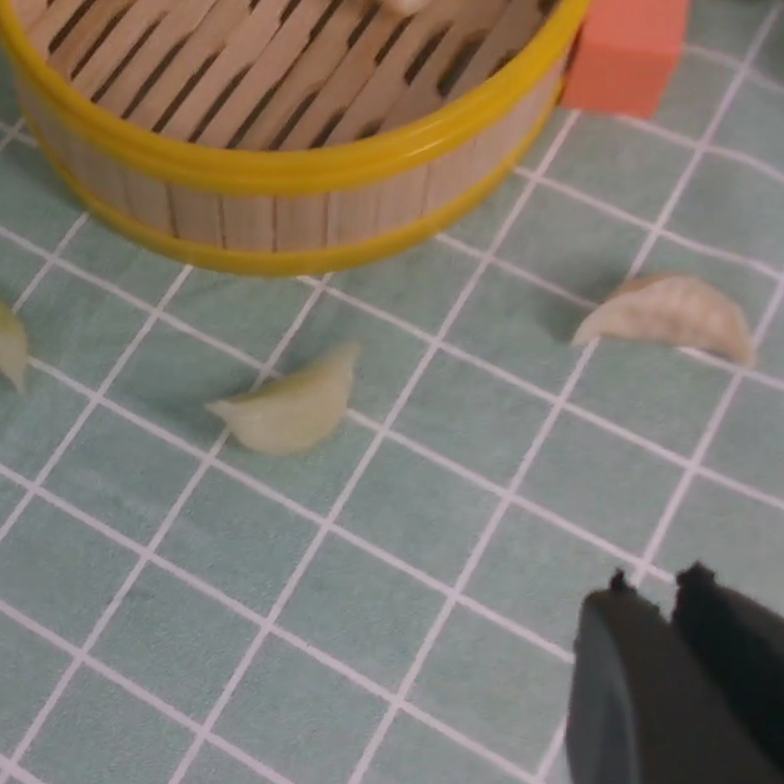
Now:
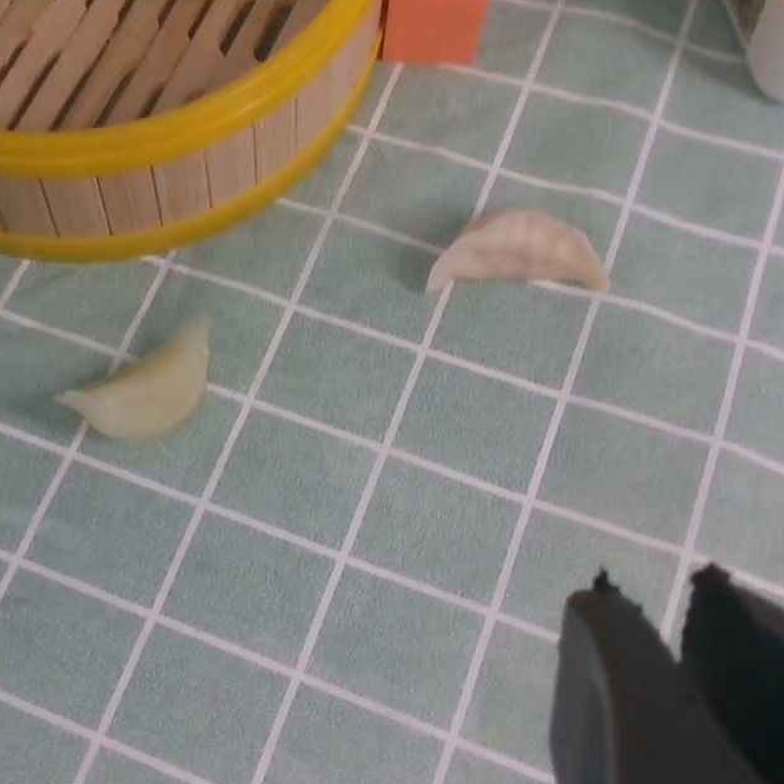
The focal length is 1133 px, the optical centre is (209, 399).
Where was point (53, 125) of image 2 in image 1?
[232, 140]
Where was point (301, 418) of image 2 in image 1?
[431, 454]
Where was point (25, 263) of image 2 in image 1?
[188, 269]
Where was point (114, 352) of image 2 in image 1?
[261, 366]
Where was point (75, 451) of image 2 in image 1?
[213, 457]
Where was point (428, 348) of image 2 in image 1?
[565, 401]
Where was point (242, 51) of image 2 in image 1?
[425, 84]
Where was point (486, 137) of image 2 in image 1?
[653, 195]
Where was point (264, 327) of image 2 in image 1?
[408, 360]
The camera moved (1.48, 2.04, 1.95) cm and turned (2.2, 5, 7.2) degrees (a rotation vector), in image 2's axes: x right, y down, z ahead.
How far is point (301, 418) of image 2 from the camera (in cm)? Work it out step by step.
Same point in image 1: (431, 454)
Lens distortion: small
With the camera's turn undone = (431, 454) rotated by (-2.2, -5, -7.2) degrees = (338, 475)
Disparity in y = 475 − 418 = 57 px
Pixels from centre = 475 − 399 = 76 px
Depth = (focal length × move down − pixels from centre × move ahead) ÷ disparity = (1133 × 2.04 − 76 × 1.95) ÷ 57 = (2311.32 − 148.2) ÷ 57 = 2163.12 ÷ 57 = 37.9 cm
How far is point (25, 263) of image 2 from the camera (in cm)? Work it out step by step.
Same point in image 1: (188, 269)
Lens distortion: small
With the camera's turn undone = (188, 269) rotated by (-2.2, -5, -7.2) degrees = (76, 322)
Disparity in y = 322 − 263 = 59 px
Pixels from centre = 322 − 399 = -77 px
Depth = (focal length × move down − pixels from centre × move ahead) ÷ disparity = (1133 × 2.04 − (-77) × 1.95) ÷ 59 = (2311.32 − (-150.15)) ÷ 59 = 2461.47 ÷ 59 = 41.7 cm
